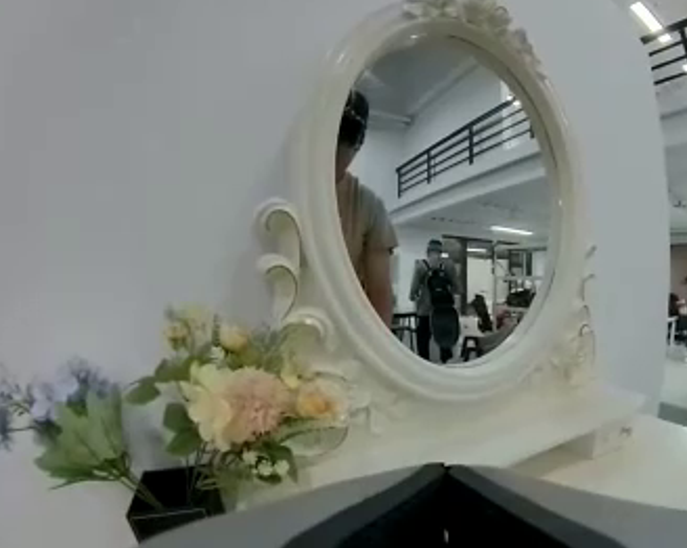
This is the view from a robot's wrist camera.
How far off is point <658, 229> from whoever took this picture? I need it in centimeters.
around 68.8 centimeters
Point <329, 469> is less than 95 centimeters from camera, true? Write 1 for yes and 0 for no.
1
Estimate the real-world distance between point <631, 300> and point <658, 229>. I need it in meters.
around 0.341 meters
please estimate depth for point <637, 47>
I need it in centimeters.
around 73.5 centimeters
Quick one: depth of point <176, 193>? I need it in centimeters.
around 39.8 centimeters
